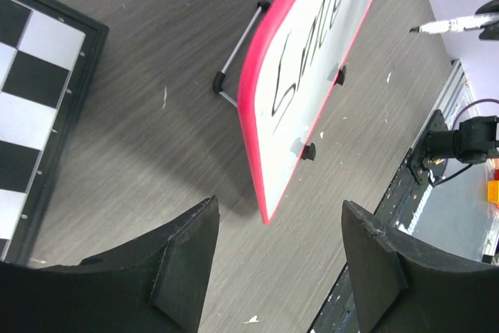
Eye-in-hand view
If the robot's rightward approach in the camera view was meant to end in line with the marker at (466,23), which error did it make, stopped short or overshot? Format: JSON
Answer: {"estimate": "stopped short"}
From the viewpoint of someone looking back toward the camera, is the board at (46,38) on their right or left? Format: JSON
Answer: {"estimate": "right"}
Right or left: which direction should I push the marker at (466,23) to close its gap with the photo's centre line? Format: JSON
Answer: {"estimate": "left"}
